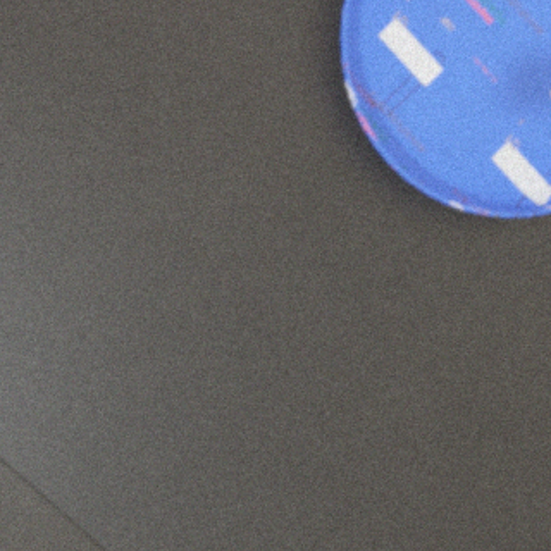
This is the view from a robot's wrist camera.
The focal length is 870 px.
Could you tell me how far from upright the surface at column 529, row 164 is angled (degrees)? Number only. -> 90
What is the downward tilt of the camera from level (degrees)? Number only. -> 80
